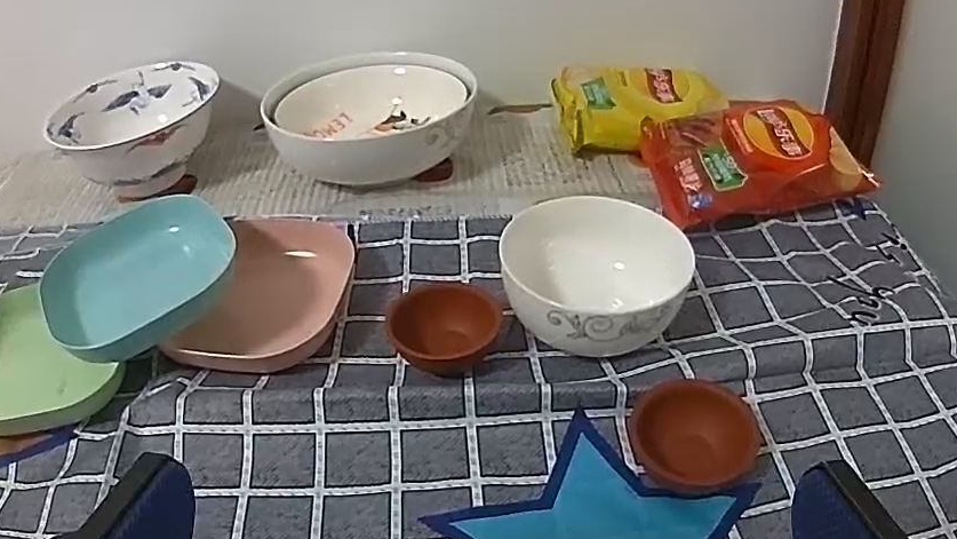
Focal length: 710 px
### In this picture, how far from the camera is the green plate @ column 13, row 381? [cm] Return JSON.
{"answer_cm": 40.9}

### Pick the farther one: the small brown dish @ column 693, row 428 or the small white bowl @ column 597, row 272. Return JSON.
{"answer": "small white bowl"}

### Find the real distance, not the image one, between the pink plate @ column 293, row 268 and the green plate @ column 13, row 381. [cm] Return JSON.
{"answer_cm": 22.8}

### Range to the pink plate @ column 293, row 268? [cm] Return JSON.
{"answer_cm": 50.4}

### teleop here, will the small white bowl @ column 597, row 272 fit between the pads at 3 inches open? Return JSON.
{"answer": false}

